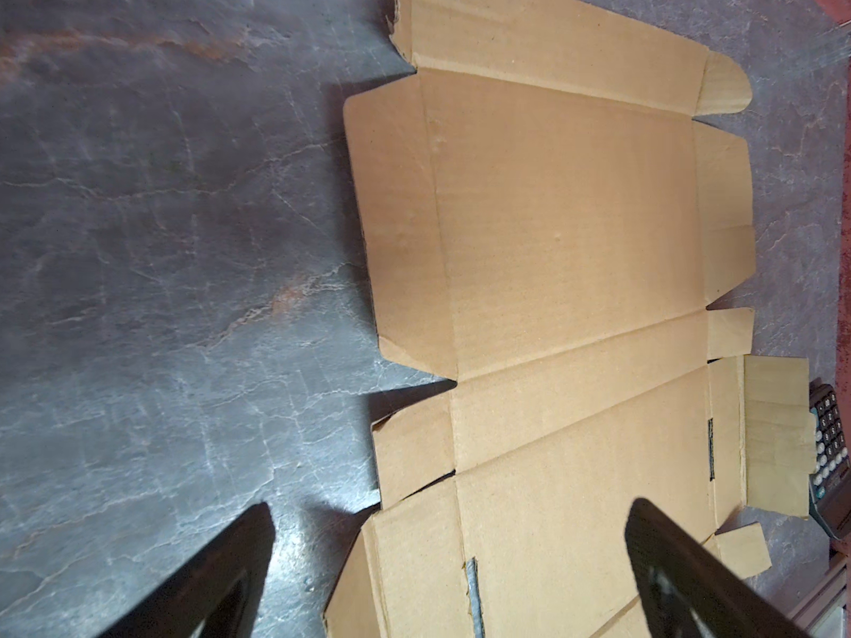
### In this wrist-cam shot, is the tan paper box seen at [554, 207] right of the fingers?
yes

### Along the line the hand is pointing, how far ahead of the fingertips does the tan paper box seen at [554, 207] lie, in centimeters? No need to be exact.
18 cm

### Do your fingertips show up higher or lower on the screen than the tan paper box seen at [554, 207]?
lower

